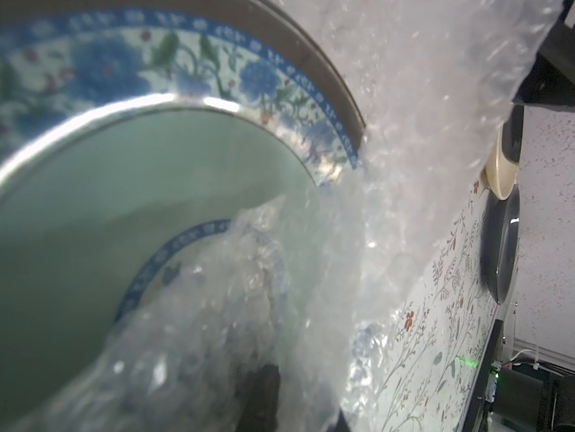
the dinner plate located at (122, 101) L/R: left
